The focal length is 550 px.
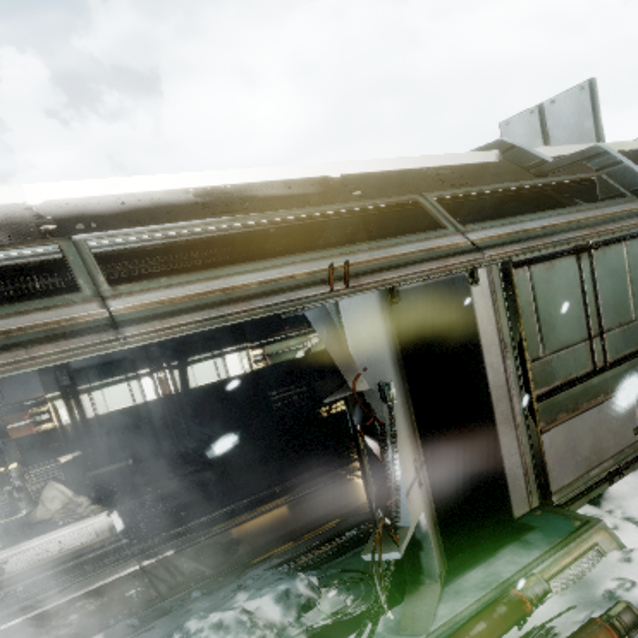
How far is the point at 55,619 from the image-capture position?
277 inches

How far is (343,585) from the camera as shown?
5.10 metres

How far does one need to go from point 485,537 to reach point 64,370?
8.99 metres

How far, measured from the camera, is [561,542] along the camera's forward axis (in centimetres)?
476

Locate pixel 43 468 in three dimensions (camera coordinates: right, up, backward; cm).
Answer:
(-512, -291, -1098)

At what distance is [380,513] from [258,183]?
15.3ft

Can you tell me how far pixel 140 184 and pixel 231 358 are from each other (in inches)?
247

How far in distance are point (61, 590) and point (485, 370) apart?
680 cm

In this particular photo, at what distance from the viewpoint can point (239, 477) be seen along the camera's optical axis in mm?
10535

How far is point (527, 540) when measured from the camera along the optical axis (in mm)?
4964

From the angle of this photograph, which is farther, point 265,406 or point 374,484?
point 265,406

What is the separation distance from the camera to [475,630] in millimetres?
3849

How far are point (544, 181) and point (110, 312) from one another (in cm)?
581

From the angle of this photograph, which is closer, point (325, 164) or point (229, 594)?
point (229, 594)

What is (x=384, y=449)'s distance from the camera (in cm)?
403

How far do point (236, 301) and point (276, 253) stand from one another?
19.7 ft

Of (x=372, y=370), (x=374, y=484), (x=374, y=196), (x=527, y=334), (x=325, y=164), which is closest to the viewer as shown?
(x=372, y=370)

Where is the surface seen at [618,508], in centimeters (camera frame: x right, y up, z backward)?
(335, -211, -554)

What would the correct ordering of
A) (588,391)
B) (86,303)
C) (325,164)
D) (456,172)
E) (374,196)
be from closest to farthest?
(86,303) → (588,391) → (374,196) → (325,164) → (456,172)

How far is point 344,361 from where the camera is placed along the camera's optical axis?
3680 millimetres

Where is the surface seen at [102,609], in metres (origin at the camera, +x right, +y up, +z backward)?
(-2.70, -3.69, -6.98)

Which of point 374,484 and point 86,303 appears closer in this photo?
point 86,303

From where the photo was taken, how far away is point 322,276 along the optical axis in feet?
16.3
